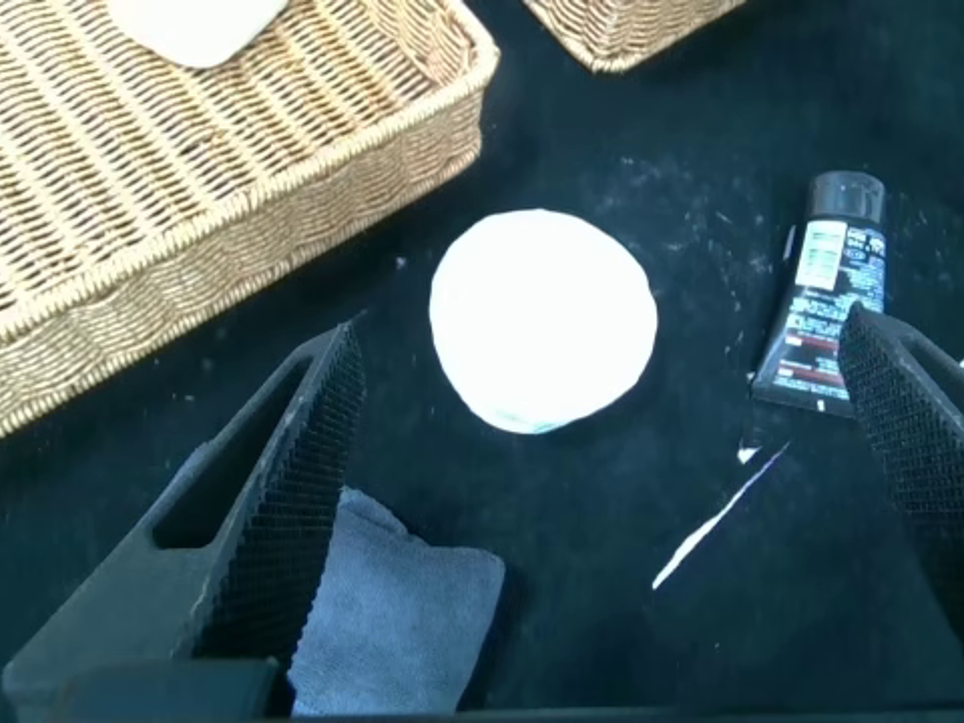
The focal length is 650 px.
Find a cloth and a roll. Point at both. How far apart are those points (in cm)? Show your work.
Cloth: pixel (390, 633), depth ~ 23.1 cm
Roll: pixel (543, 320), depth ~ 29.3 cm
Difference across the image ~ 12.8 cm
Depth difference = 29.3 - 23.1 = 6.2 cm
Distance = sqrt(difference across the image**2 + depth difference**2) = sqrt(12.8**2 + 6.2**2) = 14.2 cm
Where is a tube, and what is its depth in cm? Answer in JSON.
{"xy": [826, 292], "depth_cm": 33.8}
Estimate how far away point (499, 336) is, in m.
0.29
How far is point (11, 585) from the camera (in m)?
0.25
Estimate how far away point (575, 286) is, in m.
0.30
